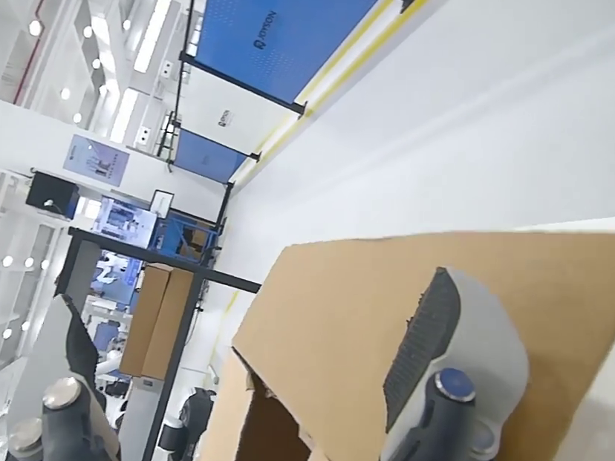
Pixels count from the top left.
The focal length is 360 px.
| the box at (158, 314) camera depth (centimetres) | 93 |
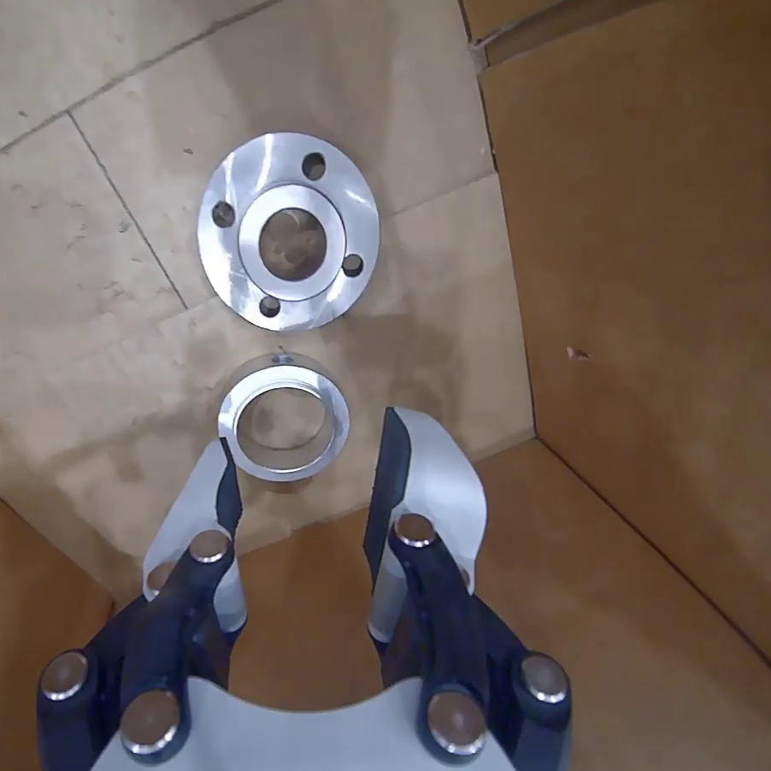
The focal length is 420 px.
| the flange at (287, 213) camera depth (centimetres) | 12 |
